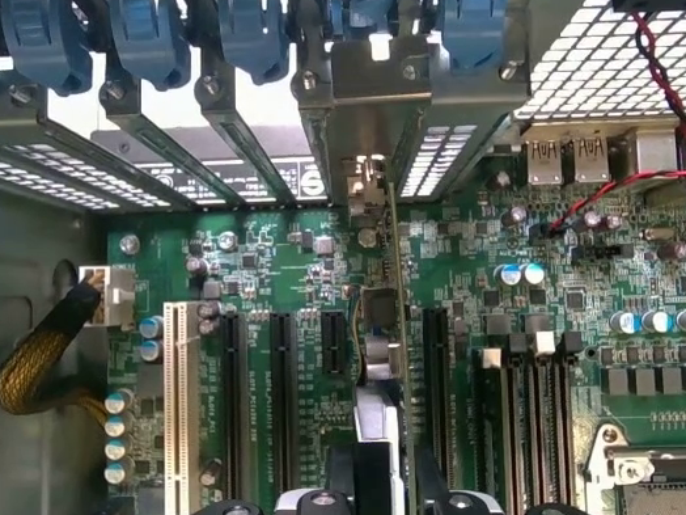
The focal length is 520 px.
The point at column 106, row 119 — depth? Measure in cm.
The depth is 12.0 cm.

Estimate the camera's range to the green motherboard @ column 249, row 258. Measure in cm.
The depth is 21.4 cm.

Give the depth of the point at column 94, row 102 relative to the camera. Measure in cm.
Approximately 11.6 cm.

